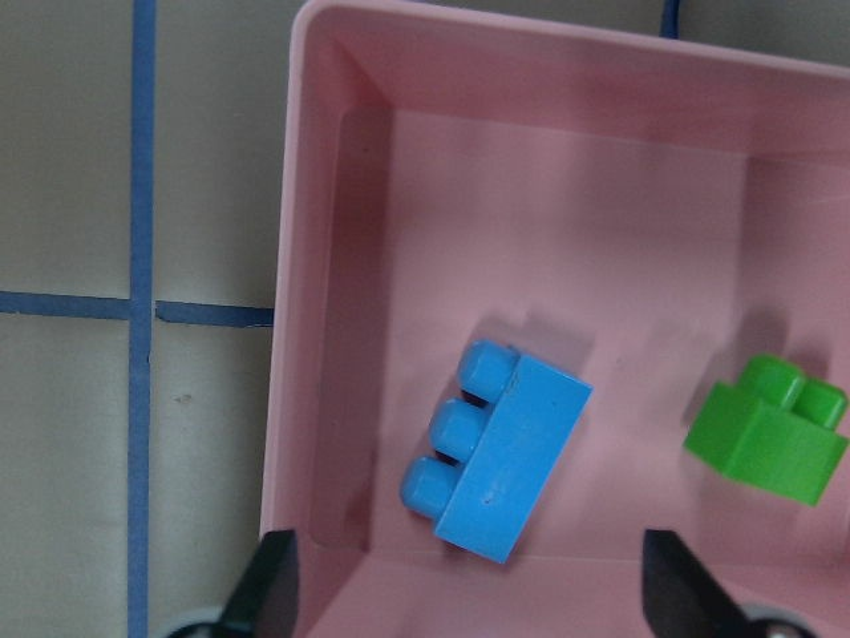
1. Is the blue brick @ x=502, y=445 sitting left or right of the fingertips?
Right, that's it.
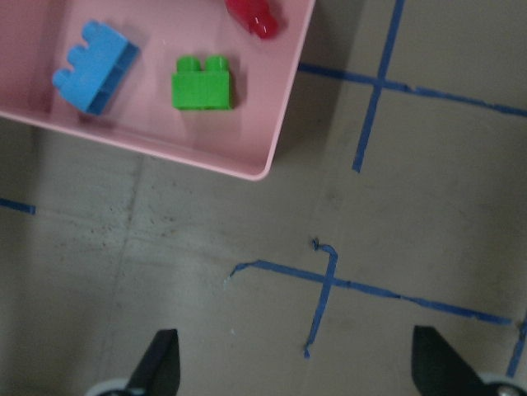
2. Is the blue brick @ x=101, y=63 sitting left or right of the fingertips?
Left, that's it.
